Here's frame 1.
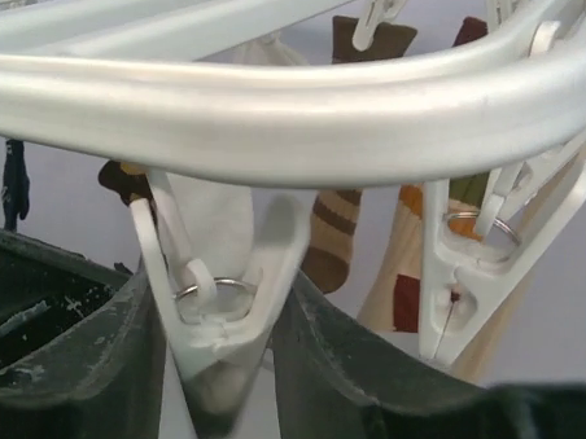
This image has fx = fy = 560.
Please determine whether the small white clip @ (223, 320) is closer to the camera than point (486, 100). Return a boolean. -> false
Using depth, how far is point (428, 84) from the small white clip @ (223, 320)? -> 5.7 cm
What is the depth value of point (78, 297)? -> 13.2 cm
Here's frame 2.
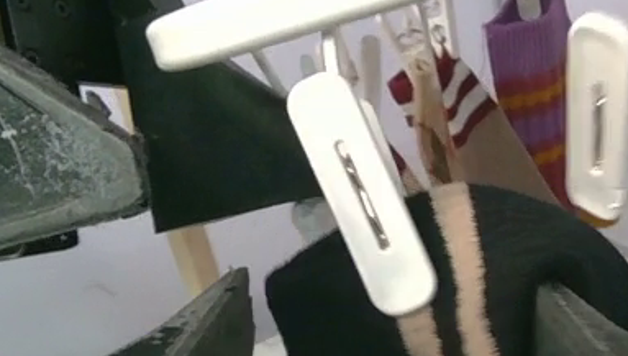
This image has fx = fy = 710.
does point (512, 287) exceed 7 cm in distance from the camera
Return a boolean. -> true
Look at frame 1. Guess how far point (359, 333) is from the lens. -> 9.6 cm
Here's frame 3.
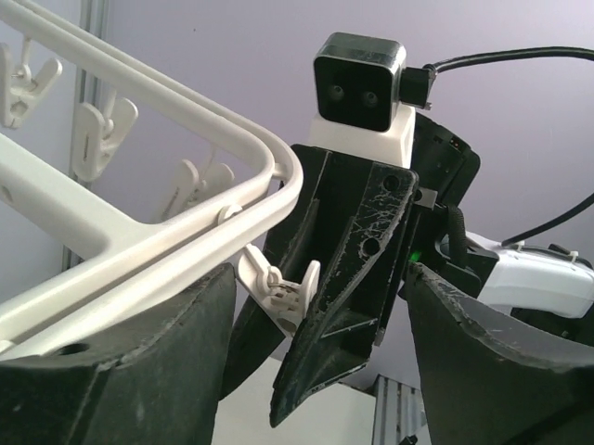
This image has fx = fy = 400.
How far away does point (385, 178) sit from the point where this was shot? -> 19.8 cm
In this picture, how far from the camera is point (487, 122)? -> 66.0 cm
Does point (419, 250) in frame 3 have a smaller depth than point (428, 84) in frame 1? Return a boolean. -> false
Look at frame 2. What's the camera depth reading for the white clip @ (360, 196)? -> 13.7 cm
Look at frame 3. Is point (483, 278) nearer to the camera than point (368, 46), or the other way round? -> point (368, 46)
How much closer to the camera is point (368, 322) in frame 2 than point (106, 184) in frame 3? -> 71.8 cm
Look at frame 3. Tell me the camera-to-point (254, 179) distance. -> 15.7 cm
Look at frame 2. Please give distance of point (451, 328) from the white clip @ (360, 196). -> 3.1 cm
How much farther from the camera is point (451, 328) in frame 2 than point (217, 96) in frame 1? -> 4.7 cm
